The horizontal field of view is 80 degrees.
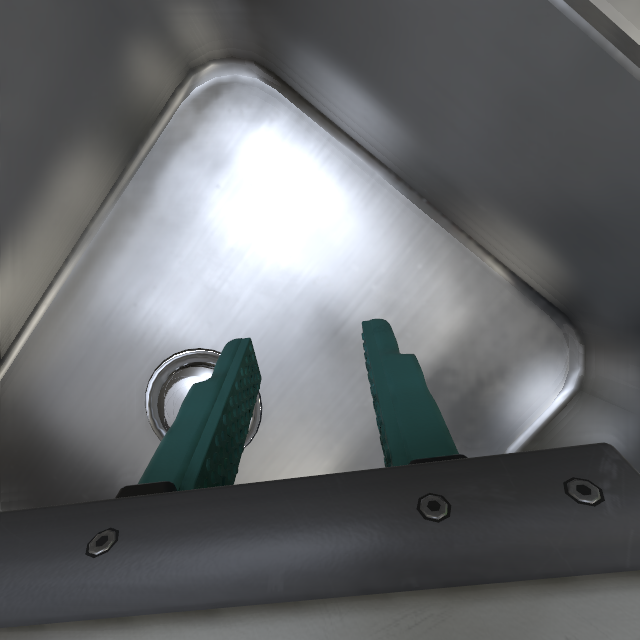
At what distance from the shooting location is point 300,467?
29.6 cm

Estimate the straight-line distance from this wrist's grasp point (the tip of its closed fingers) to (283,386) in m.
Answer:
0.141

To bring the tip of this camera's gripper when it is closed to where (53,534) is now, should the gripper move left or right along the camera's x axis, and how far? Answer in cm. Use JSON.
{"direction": "left", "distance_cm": 3.9}

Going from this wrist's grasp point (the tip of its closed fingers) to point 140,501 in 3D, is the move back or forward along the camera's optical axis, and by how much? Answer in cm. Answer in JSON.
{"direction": "back", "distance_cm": 8.7}

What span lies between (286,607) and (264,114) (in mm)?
274

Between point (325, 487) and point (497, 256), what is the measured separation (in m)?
0.238

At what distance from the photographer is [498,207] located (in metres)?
0.195

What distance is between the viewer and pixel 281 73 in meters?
0.240

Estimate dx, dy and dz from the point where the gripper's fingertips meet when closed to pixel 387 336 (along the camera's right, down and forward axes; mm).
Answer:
(27, -7, -22)

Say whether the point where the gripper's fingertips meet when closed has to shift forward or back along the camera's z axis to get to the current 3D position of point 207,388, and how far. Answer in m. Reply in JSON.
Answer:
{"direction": "back", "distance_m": 0.034}

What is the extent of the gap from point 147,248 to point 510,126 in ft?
0.781

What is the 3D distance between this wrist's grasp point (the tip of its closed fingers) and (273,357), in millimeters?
135

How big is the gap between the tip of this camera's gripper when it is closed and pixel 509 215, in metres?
0.127

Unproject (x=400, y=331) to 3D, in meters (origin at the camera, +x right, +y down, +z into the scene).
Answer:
(0.058, 0.008, 0.274)

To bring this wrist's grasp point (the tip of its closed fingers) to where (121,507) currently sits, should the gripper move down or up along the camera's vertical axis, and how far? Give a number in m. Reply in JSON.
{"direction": "down", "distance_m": 0.019}

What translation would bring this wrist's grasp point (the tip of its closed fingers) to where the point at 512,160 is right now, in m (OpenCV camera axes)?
(0.081, -0.076, 0.000)

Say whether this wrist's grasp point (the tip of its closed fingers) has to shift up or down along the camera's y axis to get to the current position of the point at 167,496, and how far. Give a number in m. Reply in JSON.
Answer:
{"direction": "down", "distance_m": 0.018}

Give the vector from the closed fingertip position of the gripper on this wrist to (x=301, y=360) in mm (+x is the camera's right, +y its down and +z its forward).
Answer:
(-10, 18, 130)

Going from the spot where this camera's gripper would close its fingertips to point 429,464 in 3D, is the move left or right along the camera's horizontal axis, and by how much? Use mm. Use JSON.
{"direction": "right", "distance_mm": 22}

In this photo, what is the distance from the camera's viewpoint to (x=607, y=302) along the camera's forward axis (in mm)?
202
